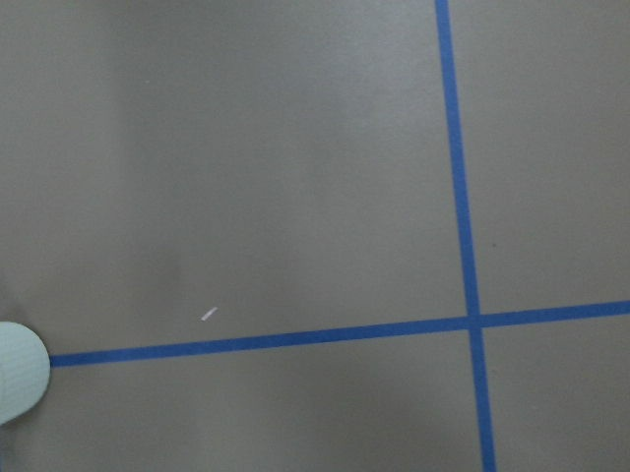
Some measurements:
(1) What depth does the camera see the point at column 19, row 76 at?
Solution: Its depth is about 38.0 centimetres.
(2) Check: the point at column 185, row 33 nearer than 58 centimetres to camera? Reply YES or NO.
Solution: YES.
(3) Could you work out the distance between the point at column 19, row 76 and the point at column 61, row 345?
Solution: It's about 22.8 centimetres.
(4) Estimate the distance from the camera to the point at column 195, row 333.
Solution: The depth is 36.2 centimetres.
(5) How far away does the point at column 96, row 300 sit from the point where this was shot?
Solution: Estimated at 36.9 centimetres.
